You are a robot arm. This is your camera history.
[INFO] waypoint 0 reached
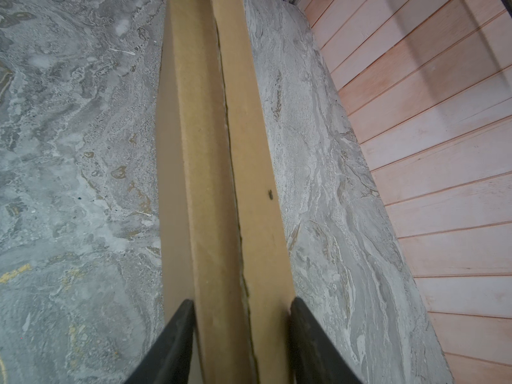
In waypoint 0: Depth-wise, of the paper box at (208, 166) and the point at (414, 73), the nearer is the paper box at (208, 166).
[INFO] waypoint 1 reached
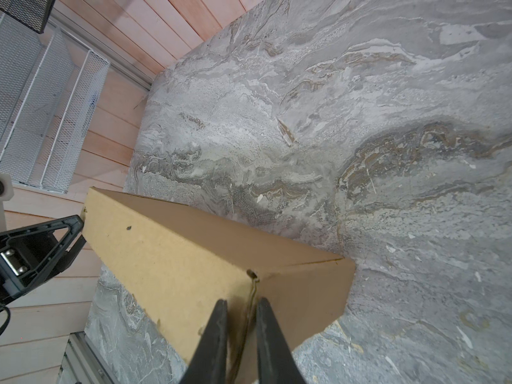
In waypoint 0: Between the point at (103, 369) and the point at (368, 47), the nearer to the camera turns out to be the point at (103, 369).
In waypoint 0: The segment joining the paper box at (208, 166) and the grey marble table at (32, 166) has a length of 0.210 m.
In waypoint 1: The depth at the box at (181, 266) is 0.119 m.
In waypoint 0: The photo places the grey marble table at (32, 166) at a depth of 0.188 m.
